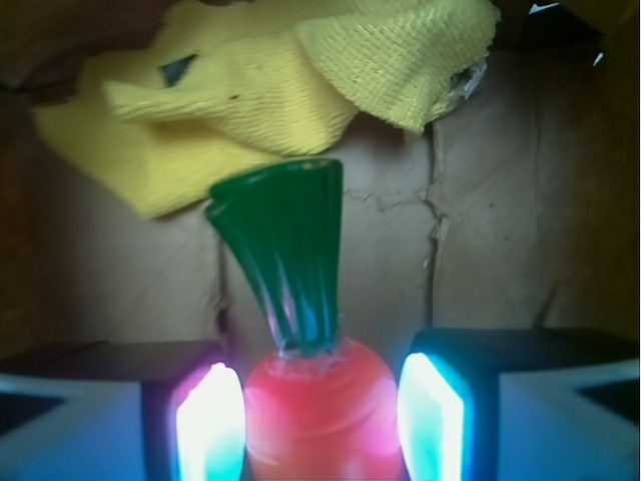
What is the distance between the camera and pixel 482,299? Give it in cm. about 16.2 centimetres
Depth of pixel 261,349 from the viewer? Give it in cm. about 16.6 centimetres
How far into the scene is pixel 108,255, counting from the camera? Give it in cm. about 16.1 centimetres
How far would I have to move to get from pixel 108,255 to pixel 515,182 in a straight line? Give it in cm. about 20.2 centimetres
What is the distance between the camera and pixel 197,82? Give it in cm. about 12.8 centimetres
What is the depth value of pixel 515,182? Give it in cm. about 15.4 centimetres
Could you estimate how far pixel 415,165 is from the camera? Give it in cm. about 15.5 centimetres
